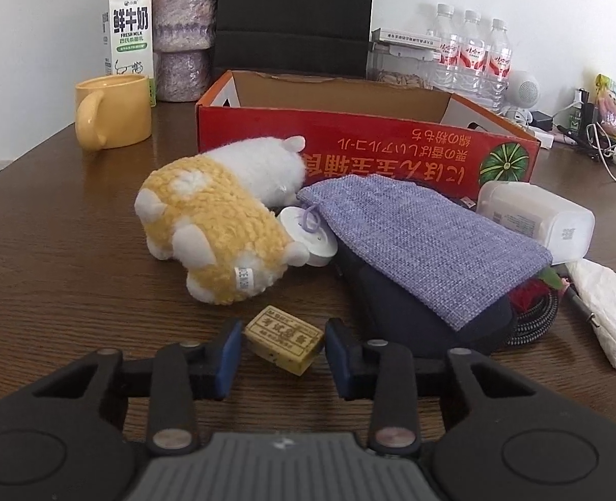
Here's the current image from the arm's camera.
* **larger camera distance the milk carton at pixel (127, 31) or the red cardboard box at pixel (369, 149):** milk carton
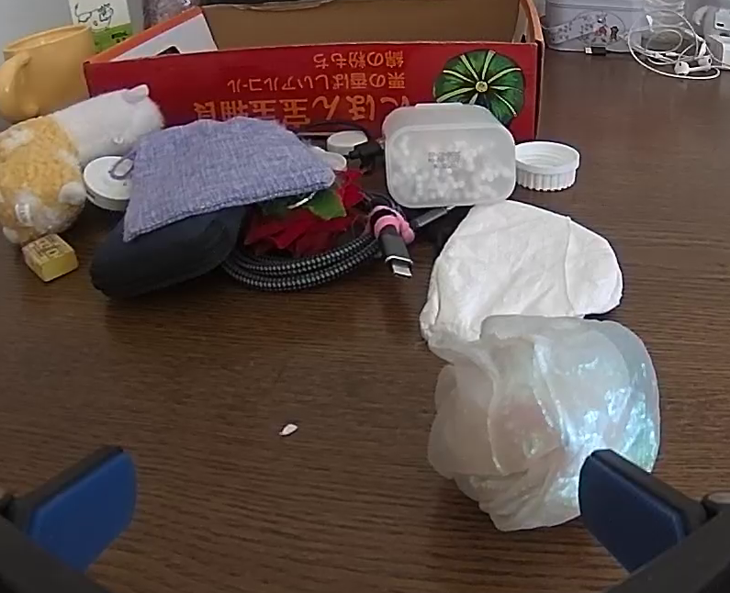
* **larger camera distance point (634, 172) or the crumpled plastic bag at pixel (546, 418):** point (634, 172)
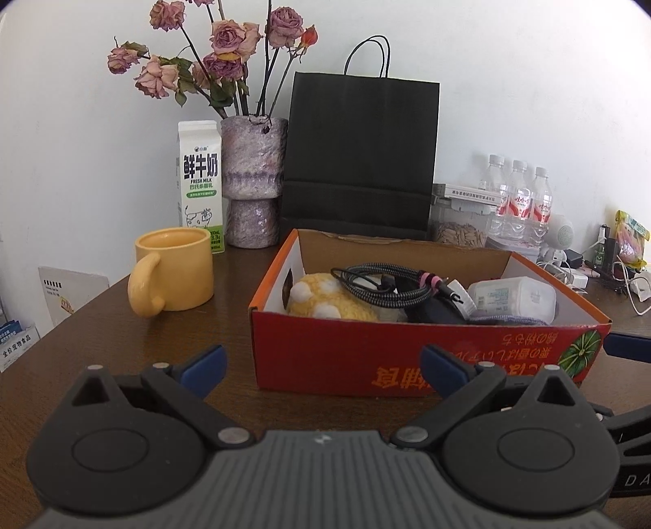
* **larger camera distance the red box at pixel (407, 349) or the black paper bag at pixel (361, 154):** black paper bag
